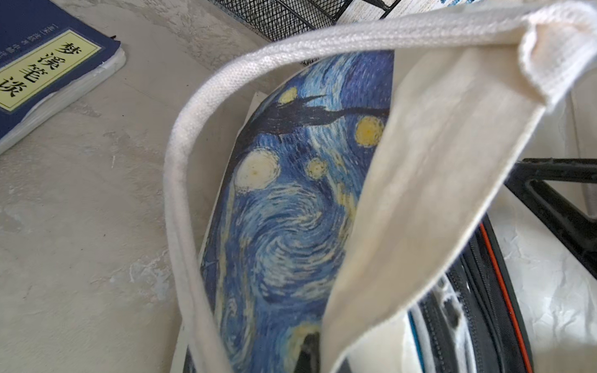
nearest to cam (the surface at (575, 163)|the surface at (14, 12)) = surface at (575, 163)
the surface at (554, 66) camera depth (cm) = 6.9
the surface at (382, 101) ↔ the surface at (123, 22) distance (cm) = 32.9
